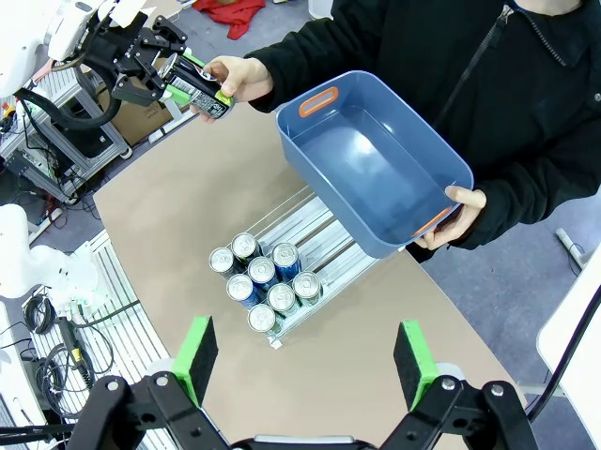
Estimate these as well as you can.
- Is it the case that the dispenser at (x=310, y=230) is closer to the camera than point (x=477, y=188)?
a) No
b) Yes
- a
- Give me the direct distance from point (x=37, y=151) to point (x=259, y=94).
a) 1053 mm
b) 1924 mm
- b
- What depth does the camera see point (x=135, y=195) at?
a) 481 mm
b) 1635 mm
c) 3013 mm
d) 887 mm
- d
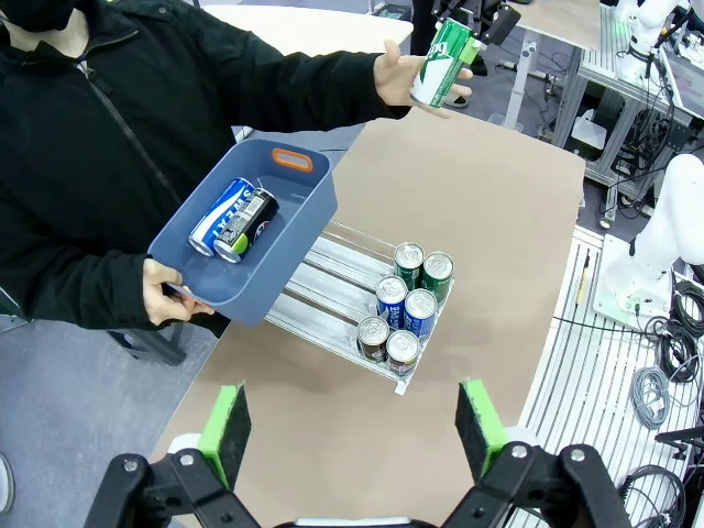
- Is it the case that the black can at (x=249, y=220) is closer to the camera than point (x=552, y=255)?
a) No
b) Yes
- b
- Give me the direct distance from the blue-and-white can at (x=217, y=215) to the black can at (x=249, y=220).
a) 97 mm
b) 56 mm
- b
- What depth does the camera see the blue-and-white can at (x=217, y=215) at?
a) 198 mm
b) 346 mm
c) 1056 mm
d) 604 mm
- d
